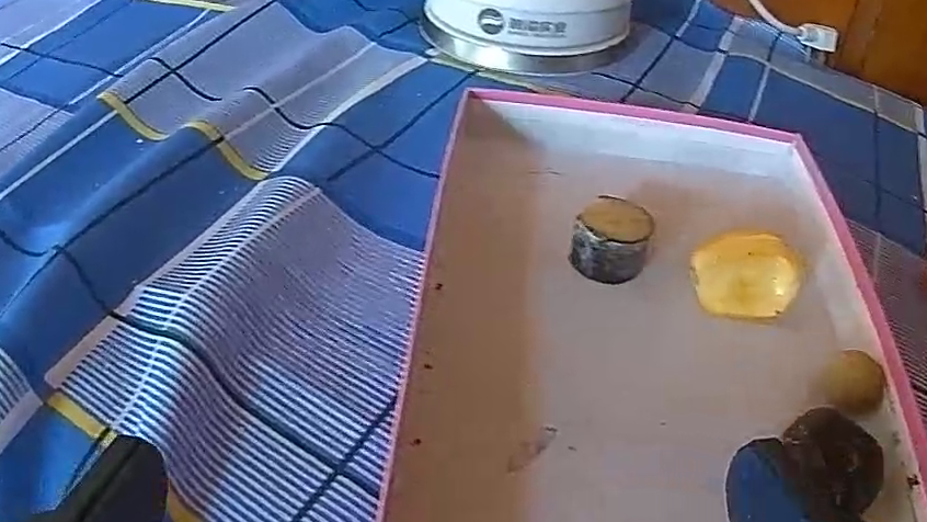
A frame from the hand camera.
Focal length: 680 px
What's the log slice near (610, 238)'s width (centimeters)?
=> 3.4 cm
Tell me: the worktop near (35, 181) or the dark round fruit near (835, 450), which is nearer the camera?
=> the dark round fruit
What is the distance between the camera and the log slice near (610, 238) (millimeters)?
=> 272 mm
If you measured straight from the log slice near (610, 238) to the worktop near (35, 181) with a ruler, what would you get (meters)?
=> 0.298 m
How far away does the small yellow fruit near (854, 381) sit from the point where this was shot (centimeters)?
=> 22.8 cm
